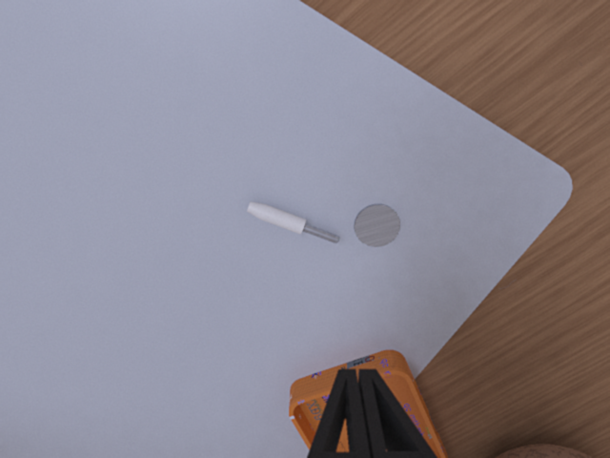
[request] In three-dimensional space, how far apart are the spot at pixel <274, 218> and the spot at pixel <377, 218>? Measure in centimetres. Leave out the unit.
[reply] 4.8
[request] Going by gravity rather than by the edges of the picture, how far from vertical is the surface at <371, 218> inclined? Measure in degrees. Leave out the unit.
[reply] 90
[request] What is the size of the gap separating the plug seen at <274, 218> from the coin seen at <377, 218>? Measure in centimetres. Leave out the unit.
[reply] 0.8
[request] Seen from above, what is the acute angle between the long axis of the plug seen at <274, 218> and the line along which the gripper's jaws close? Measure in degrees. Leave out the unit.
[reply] 23
